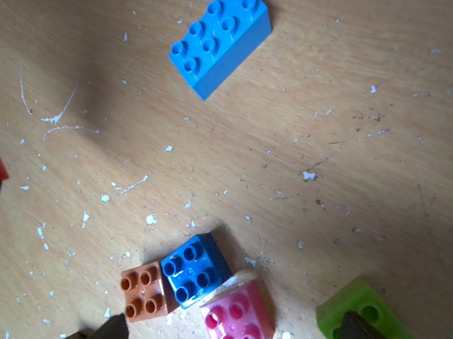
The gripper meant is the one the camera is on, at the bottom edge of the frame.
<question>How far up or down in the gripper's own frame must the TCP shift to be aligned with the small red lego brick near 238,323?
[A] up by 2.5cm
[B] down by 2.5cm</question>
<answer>B</answer>
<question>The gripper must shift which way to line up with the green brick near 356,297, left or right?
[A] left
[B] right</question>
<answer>B</answer>
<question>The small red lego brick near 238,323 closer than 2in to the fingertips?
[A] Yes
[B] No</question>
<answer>A</answer>
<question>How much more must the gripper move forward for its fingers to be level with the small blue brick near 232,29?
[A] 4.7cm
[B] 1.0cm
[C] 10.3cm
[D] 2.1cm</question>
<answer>C</answer>
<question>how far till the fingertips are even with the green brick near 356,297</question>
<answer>1.2cm</answer>
